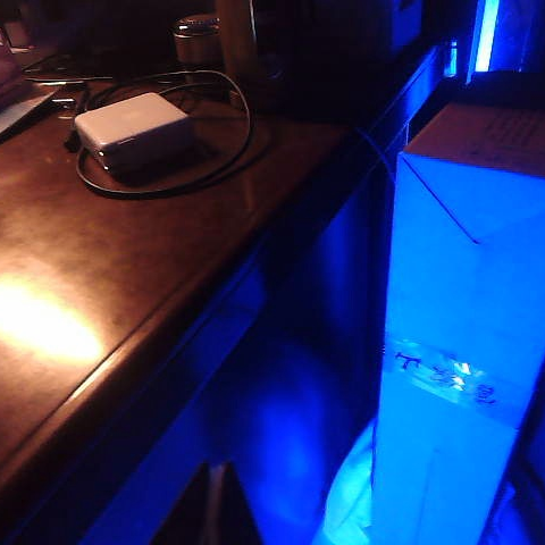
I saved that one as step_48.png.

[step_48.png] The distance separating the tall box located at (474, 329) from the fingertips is 32.1 cm.
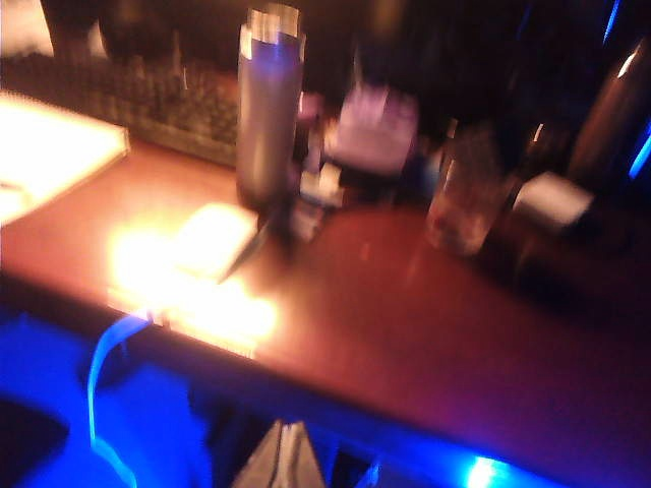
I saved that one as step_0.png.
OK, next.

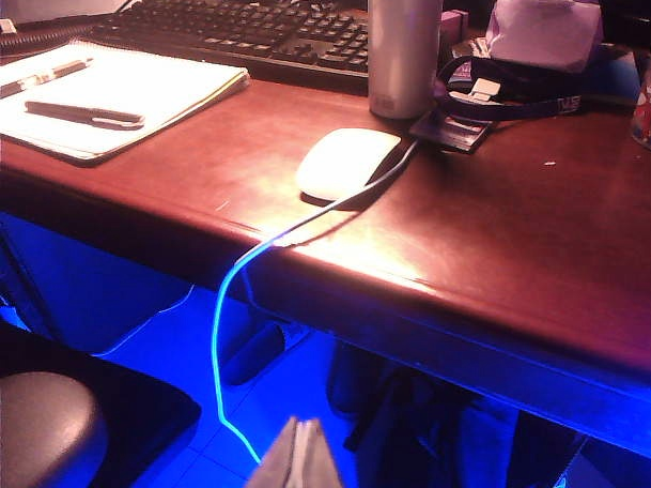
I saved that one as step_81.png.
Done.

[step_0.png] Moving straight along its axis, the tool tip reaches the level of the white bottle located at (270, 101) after 43.0 cm.
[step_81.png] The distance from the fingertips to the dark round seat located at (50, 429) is 28.1 cm.
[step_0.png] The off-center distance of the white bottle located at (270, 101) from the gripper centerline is 6.2 cm left.
